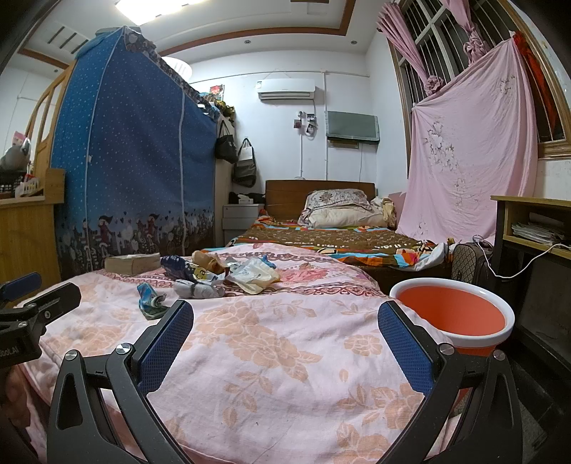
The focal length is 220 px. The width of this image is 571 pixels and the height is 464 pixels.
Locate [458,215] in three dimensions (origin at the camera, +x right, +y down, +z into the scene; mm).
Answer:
(1154, -147, 1098)

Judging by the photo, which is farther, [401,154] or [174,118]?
[401,154]

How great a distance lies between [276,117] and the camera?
2.700 metres

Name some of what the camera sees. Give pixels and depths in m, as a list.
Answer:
- orange bin [453, 317]: 0.377 m

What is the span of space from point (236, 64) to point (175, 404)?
3.824 m

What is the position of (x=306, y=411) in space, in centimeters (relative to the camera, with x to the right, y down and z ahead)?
(1.5, 11.3, 11.0)

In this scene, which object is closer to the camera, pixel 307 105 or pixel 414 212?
pixel 414 212

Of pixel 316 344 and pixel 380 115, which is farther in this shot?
pixel 380 115

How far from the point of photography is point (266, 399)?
0.117 meters

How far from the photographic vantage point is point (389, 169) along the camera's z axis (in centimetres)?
230.0

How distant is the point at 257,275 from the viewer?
0.335 m

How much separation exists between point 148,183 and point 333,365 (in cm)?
123.4

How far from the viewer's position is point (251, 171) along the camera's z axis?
2.744 m

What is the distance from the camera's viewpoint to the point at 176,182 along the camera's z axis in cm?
131.2

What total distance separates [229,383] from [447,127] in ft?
6.011

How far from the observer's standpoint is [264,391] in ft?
0.404

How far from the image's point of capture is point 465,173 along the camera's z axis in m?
1.007

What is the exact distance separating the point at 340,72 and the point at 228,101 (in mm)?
1744
